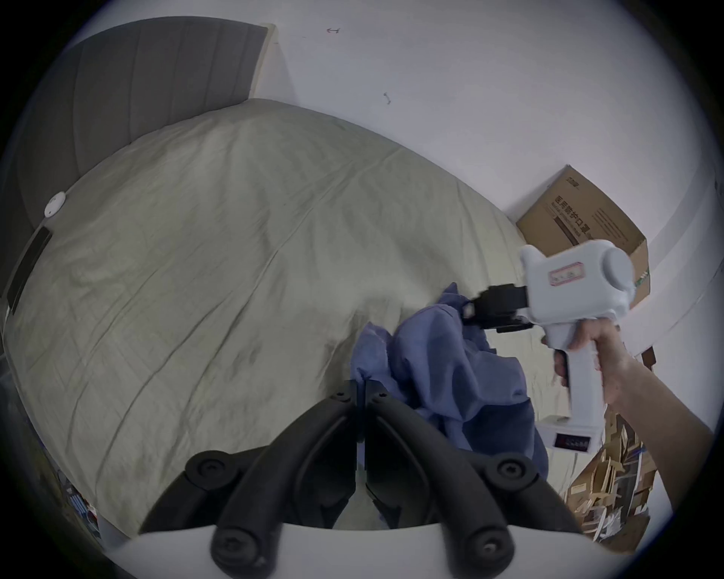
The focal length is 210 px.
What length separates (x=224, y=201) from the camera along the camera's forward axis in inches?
9.05

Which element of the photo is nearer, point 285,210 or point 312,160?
point 285,210

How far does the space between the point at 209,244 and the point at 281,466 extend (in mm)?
226

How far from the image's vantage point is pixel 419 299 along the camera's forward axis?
27.2 cm

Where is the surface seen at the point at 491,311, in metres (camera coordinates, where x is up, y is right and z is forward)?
(-0.025, 0.152, 0.224)

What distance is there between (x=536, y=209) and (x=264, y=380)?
1.34 m

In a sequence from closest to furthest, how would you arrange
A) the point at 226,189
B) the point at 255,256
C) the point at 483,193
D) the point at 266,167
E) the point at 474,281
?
the point at 255,256
the point at 226,189
the point at 266,167
the point at 474,281
the point at 483,193

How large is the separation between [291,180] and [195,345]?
0.929 feet

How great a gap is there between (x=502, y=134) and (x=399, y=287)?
99.6 cm

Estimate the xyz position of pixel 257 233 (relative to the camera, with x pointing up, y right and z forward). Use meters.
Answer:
(0.066, -0.122, 0.225)

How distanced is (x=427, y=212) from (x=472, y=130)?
68.0cm

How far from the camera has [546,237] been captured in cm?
76.7

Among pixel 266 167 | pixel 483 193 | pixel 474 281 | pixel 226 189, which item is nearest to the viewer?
pixel 226 189

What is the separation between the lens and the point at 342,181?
0.37 m

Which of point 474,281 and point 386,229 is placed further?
point 474,281

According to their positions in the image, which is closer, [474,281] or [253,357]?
[253,357]

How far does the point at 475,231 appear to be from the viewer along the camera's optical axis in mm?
514

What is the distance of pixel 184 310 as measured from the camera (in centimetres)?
14.6

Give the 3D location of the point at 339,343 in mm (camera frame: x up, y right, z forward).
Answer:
(-50, -21, 195)

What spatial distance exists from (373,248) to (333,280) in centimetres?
8.8

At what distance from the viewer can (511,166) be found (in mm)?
765

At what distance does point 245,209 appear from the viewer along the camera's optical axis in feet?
0.78

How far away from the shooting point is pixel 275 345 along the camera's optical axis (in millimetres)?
169
